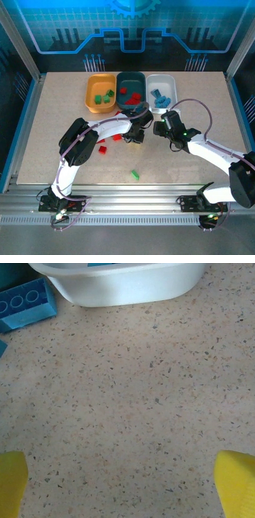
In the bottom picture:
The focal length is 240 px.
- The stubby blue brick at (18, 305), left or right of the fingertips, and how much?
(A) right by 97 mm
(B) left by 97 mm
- B
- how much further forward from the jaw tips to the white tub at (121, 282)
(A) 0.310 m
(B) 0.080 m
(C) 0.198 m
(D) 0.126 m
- D
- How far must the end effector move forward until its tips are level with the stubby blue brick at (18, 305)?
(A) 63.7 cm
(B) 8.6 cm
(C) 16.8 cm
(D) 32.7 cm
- C
